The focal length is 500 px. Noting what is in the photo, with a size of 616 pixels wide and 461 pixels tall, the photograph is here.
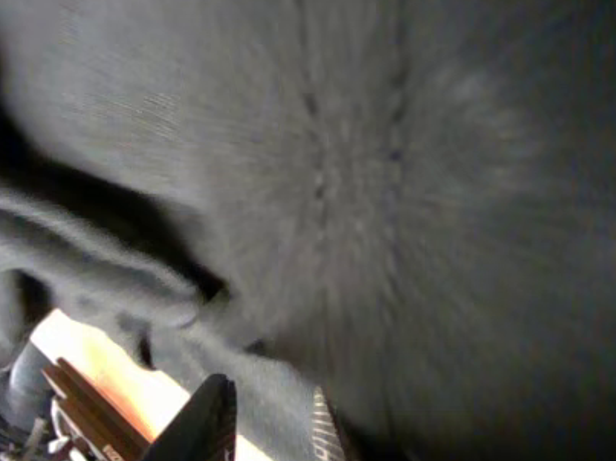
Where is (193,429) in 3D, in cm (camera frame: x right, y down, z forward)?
(-1.6, 2.8, 6.9)

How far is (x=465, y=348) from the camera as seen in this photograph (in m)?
0.075

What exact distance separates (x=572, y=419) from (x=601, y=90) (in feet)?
0.151

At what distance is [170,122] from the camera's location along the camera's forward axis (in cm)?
8.6

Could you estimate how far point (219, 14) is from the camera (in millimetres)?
71

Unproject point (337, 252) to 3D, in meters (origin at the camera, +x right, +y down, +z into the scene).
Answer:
(0.005, 0.004, 0.081)

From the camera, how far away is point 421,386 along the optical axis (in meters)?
0.083

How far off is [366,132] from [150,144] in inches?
1.72

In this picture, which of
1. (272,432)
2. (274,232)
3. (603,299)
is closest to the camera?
(603,299)

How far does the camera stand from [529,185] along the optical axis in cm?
5.9

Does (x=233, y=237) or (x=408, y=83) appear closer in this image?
(x=408, y=83)

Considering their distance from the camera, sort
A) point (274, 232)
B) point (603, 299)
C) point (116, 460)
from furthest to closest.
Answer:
point (116, 460)
point (274, 232)
point (603, 299)

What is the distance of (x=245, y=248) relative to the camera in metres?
0.093

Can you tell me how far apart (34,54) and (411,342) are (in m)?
0.093

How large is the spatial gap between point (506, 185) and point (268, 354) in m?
0.061

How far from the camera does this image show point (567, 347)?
6.7 cm

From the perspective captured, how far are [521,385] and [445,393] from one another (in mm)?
12

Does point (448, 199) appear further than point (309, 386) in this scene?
No

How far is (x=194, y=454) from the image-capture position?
0.215 feet

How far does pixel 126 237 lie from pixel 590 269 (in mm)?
86

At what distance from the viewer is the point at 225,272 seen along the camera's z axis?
3.90 inches

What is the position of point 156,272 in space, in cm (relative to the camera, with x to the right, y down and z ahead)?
(-3.3, 0.9, 10.6)

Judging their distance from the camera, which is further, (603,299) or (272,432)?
(272,432)
